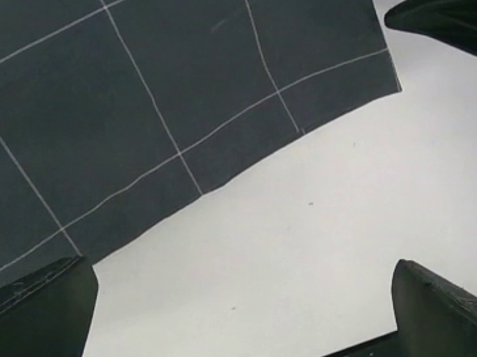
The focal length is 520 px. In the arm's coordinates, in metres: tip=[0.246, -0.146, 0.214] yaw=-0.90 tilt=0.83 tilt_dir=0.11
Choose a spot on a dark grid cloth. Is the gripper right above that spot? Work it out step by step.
Dark grid cloth: at (63, 62)
Spot straight below the gripper: (95, 178)
Error right in the image: about -0.014 m
Error up in the image: about 0.067 m
Image right, in the arm's axes = (cos(yaw), sin(yaw)) = (cos(-0.90), sin(-0.90)) = (0.622, -0.783)
Image up, in the arm's axes = (-sin(yaw), cos(yaw)) = (0.783, 0.622)
Move = error right * image right + error up * image up = -0.014 * (0.622, -0.783) + 0.067 * (0.783, 0.622) = (0.044, 0.053) m
Goal = tip + move = (0.246, -0.146) + (0.044, 0.053) = (0.290, -0.093) m
Distance to move = sqrt(0.044^2 + 0.053^2) = 0.069 m
Lined up (within 0.02 m)? 0.069 >= 0.02, so no
